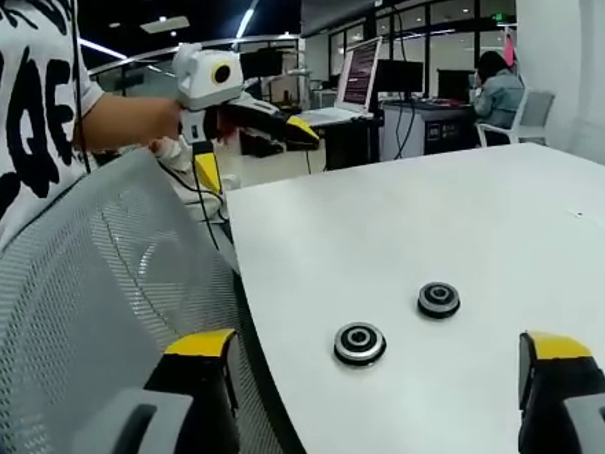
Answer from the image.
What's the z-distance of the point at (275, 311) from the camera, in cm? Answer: 30.8 cm.
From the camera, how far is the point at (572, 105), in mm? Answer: 1285 mm.
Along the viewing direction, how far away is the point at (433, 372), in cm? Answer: 20.9 cm.
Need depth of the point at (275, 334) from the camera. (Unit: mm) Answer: 278 mm.
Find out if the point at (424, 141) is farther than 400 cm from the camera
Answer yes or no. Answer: No.
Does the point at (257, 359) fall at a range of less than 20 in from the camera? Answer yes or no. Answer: Yes.
